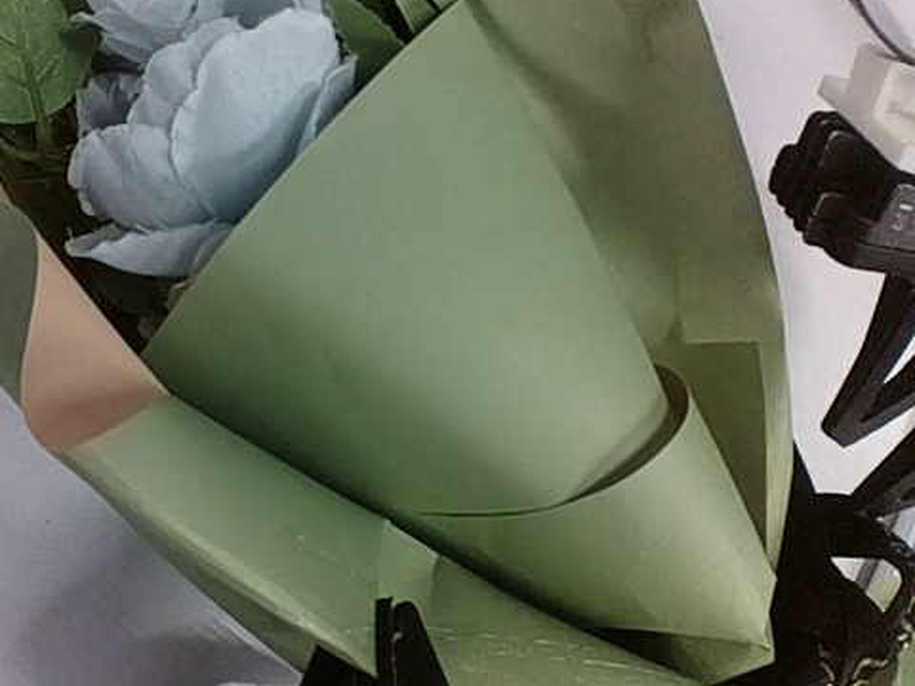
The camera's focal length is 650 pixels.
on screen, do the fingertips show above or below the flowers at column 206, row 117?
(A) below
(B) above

A

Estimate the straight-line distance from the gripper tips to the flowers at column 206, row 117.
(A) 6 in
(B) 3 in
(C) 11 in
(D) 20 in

B

